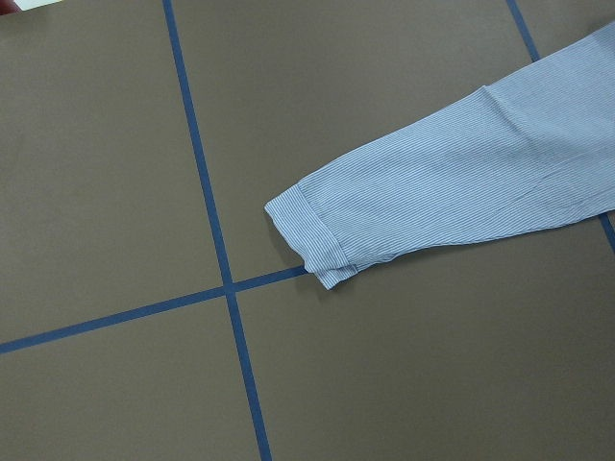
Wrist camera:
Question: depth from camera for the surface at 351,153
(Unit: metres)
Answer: 0.490 metres

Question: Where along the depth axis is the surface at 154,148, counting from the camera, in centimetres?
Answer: 50.1 centimetres

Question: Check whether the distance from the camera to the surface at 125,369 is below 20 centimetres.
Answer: No

